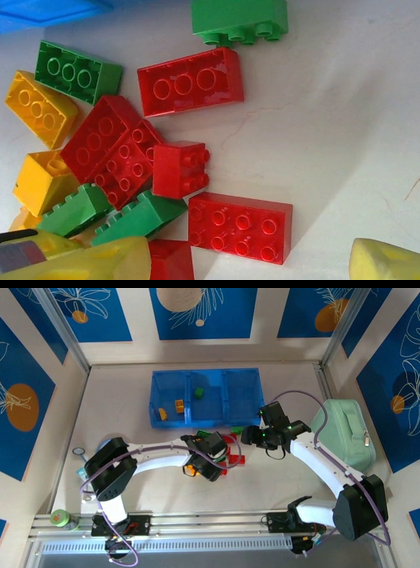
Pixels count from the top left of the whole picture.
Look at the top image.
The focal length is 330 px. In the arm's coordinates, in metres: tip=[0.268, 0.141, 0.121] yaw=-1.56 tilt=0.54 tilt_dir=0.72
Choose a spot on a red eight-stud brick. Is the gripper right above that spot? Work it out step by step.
Red eight-stud brick: at (240, 224)
Spot straight below the gripper: (314, 182)
Gap right in the image ≈ -0.039 m
Gap up in the image ≈ -0.025 m
Image right, in the arm's axes = (cos(yaw), sin(yaw)) = (cos(-1.56), sin(-1.56)) = (0.011, -1.000)
Image up, in the arm's axes = (-sin(yaw), cos(yaw)) = (1.000, 0.011)
Move = gap right × image right + gap up × image up = -0.039 × (0.011, -1.000) + (-0.025) × (1.000, 0.011) = (-0.025, 0.039) m
Goal = tip + move = (0.268, 0.141) + (-0.025, 0.039) = (0.243, 0.180) m
Distance to move = √((-0.025)² + 0.039²) = 0.046 m
Lined up (within 0.02 m)? 0.046 ≥ 0.02, so no
